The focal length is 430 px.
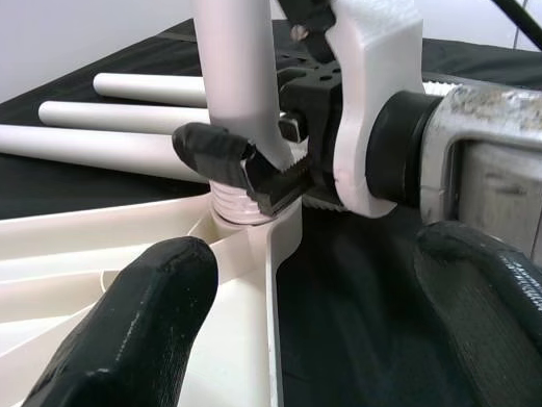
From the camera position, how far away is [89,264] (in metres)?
0.255

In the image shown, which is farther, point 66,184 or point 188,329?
point 66,184

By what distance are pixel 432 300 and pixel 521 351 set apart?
0.110ft

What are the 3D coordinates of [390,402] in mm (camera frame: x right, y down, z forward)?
(52, 86, 179)

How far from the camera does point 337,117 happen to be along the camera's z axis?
0.595 feet

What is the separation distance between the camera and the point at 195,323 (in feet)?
0.295

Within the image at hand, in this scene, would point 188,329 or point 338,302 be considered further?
point 338,302

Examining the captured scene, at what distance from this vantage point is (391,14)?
156 millimetres

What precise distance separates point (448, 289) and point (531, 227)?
7.0 cm

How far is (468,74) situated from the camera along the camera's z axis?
41.4cm

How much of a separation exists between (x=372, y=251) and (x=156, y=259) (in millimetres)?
182

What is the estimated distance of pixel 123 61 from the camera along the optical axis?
1.912 ft

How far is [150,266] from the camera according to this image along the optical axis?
7.8 centimetres

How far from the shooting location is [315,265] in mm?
241

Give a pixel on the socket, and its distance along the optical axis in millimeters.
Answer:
[287,235], 237 millimeters

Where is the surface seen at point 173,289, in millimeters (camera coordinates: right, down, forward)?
(-17, 16, 76)

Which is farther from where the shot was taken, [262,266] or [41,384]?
[262,266]

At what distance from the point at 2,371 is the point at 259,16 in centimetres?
18.6
